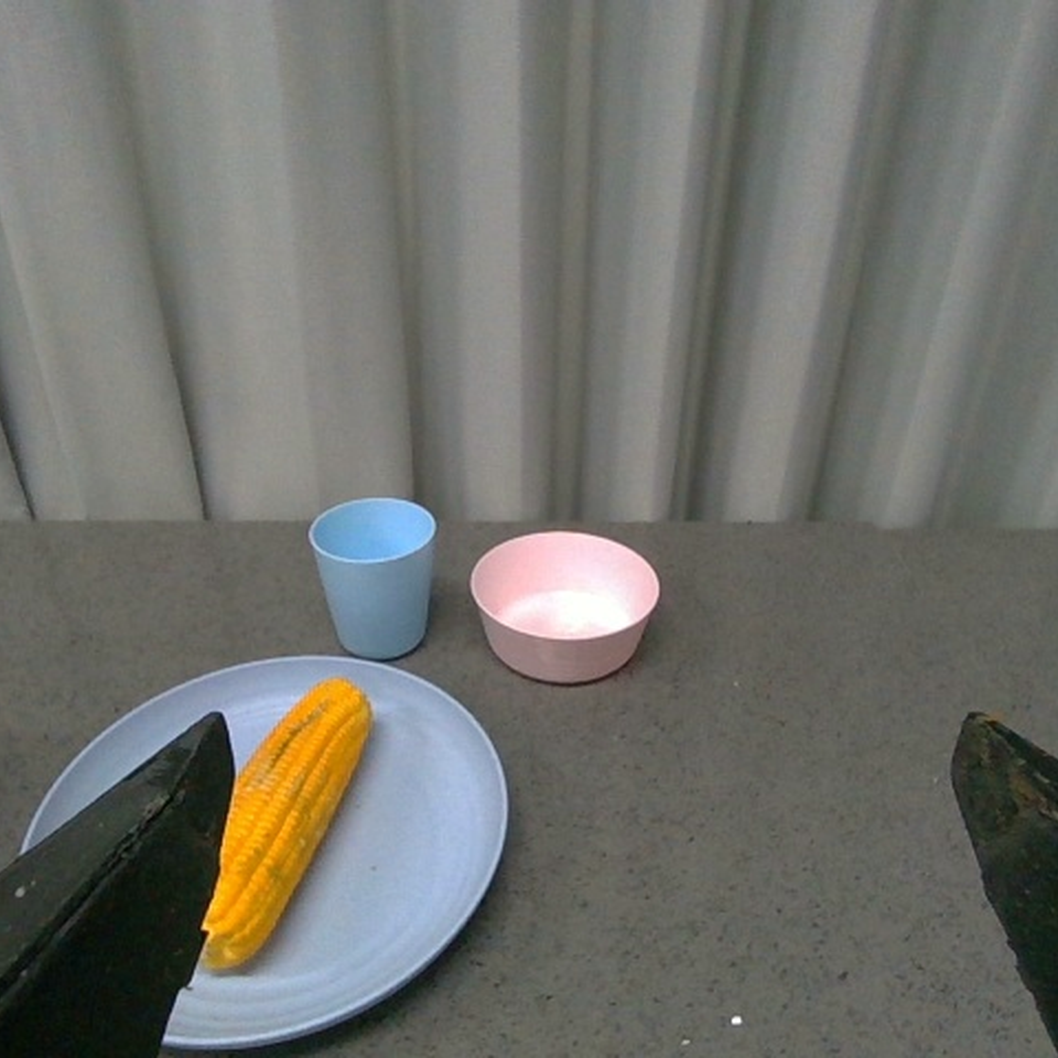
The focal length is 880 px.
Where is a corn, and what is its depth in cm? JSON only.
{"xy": [287, 818], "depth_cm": 39.1}
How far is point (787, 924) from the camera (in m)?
0.40
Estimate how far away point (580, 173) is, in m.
0.62
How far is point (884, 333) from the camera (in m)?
0.68
